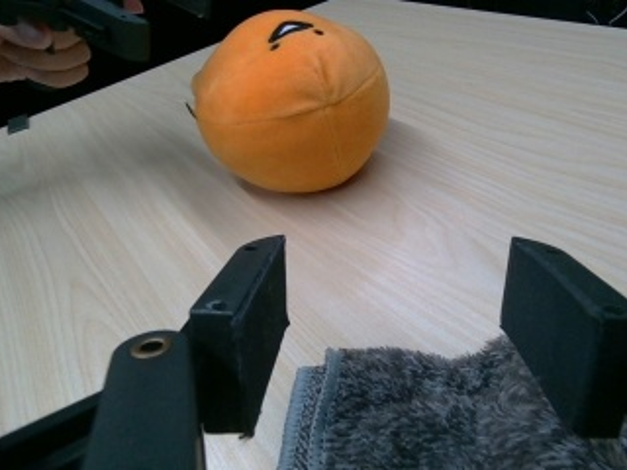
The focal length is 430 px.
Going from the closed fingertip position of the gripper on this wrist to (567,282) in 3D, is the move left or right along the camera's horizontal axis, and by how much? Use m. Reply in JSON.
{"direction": "right", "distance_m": 0.027}

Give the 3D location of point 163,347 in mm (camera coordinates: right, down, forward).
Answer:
(-23, 18, 69)

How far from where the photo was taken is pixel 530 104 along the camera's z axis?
1.076 ft

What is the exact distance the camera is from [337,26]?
0.25m

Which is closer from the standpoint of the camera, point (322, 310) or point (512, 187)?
point (322, 310)

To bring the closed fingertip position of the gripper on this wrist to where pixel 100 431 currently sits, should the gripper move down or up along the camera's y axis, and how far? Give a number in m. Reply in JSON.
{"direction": "down", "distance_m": 0.017}

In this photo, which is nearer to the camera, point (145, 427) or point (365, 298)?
point (145, 427)

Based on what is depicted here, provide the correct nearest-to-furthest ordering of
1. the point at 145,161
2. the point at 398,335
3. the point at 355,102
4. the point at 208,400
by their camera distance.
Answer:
the point at 208,400
the point at 398,335
the point at 355,102
the point at 145,161

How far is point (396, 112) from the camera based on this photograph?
36.2 centimetres

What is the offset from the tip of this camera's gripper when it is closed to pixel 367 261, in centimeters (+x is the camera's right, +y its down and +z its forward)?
(1.1, 0.8, 12.8)

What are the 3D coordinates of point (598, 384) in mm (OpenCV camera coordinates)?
(47, 25, 66)

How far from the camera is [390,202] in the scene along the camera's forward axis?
0.895ft

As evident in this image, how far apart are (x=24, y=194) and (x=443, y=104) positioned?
366 mm

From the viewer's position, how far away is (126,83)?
0.57m

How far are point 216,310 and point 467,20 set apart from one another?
55.2 cm

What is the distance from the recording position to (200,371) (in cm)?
7.3

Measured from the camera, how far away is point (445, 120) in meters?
0.34

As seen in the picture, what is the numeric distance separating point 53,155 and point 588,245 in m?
0.46

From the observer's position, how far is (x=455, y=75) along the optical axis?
0.40m

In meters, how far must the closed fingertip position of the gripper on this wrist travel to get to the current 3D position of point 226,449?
0.12

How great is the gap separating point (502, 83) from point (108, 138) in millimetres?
382

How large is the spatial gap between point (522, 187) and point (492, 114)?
0.321 feet

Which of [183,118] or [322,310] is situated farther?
[183,118]

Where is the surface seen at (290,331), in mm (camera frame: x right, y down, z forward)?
(-11, 48, 214)

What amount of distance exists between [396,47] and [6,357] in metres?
0.45

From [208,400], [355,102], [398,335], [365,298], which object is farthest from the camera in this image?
[355,102]

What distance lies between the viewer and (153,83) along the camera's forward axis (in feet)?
1.80
